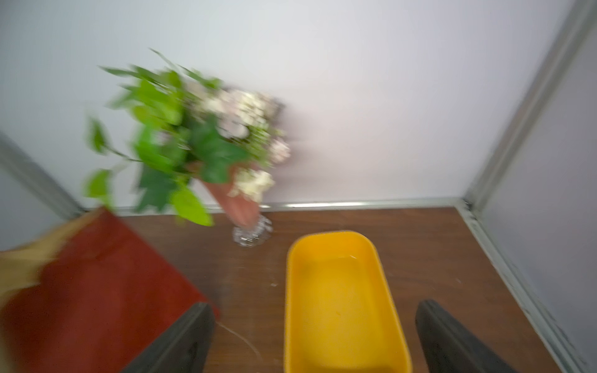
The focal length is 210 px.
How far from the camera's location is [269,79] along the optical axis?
0.416 meters

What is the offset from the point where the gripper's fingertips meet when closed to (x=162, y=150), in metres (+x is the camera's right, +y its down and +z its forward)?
(-0.167, -0.091, 0.146)

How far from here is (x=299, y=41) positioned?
37.5cm

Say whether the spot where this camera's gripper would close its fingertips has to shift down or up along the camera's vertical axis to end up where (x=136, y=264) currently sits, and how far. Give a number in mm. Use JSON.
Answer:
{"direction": "down", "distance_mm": 38}

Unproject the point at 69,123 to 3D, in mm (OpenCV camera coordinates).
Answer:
(-575, -145, 506)

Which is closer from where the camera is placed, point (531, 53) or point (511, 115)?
point (531, 53)

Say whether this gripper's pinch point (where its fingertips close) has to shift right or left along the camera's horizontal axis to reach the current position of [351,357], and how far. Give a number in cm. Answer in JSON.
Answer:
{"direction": "right", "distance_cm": 7.3}

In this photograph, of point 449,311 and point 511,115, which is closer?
point 449,311

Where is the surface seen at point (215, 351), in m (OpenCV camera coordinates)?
(-0.156, 0.263, 0.359)

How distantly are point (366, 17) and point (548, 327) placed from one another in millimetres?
614

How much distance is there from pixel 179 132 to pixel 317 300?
364 mm

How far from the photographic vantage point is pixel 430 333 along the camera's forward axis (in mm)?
78

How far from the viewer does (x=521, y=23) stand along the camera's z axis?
347 mm

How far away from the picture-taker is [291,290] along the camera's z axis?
380mm

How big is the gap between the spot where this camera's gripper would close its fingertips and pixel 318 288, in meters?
0.367

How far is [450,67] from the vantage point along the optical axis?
390 millimetres

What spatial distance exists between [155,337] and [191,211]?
0.553ft

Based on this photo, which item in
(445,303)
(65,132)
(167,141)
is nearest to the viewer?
(167,141)

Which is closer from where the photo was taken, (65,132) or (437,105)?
(437,105)

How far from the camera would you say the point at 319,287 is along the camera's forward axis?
43.3 centimetres

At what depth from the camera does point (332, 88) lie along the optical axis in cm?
41.9

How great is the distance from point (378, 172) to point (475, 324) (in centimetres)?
32.9

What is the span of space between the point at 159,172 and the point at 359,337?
0.393m

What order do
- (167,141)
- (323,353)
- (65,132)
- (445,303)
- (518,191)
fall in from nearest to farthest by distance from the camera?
1. (167,141)
2. (323,353)
3. (445,303)
4. (518,191)
5. (65,132)

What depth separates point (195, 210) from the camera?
0.775 ft

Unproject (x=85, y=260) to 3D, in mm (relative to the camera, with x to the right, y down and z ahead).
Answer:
(-227, 70, 213)

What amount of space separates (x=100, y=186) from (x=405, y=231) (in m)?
0.583
